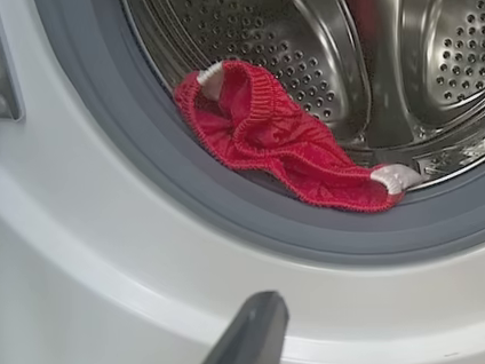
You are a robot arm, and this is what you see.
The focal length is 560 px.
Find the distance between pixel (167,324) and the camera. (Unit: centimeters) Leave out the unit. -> 39.0
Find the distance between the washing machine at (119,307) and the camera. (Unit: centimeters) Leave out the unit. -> 38.5
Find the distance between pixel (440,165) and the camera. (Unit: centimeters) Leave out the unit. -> 37.5
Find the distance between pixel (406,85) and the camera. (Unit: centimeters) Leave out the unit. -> 61.2
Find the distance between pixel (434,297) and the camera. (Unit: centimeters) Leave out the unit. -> 36.2
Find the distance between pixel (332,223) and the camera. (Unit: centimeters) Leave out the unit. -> 36.6
